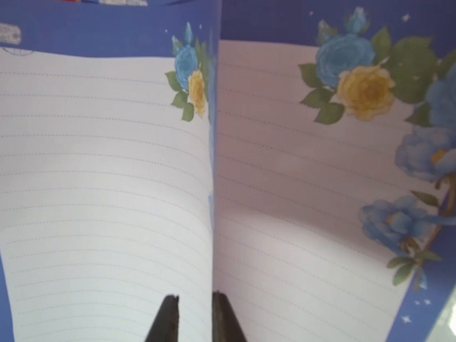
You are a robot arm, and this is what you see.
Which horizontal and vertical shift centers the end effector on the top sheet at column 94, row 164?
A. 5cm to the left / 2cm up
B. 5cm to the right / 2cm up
A
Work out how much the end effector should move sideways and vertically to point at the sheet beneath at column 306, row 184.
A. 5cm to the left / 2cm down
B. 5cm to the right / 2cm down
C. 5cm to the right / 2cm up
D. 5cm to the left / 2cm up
C
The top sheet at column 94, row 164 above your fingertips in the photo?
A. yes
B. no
A
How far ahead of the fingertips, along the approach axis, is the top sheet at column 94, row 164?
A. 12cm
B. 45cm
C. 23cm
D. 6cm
D
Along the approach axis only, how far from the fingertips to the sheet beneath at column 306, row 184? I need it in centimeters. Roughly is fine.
4cm
